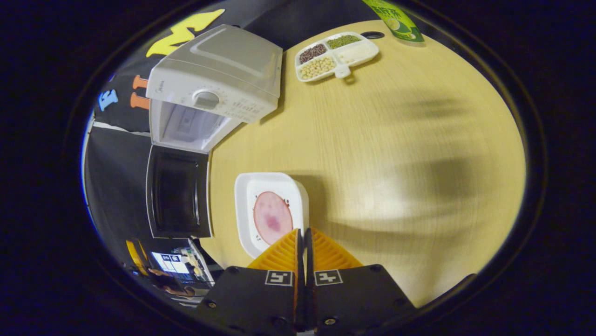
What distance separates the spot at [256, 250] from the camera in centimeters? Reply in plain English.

The spot at [256, 250] sits about 20.8 centimeters away.

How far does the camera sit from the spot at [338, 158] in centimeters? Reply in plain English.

The camera is 16.4 centimeters from the spot at [338, 158].

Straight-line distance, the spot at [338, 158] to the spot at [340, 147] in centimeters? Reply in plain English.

Straight line: 1.5 centimeters.

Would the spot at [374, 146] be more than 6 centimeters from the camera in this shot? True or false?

True.

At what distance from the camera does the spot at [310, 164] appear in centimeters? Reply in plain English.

18.8 centimeters from the camera.

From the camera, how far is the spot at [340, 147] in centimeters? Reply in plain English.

Roughly 16.4 centimeters.

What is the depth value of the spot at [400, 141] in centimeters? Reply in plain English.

Estimated at 11.9 centimeters.

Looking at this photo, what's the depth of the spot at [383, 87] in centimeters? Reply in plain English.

Roughly 12.8 centimeters from the viewpoint.

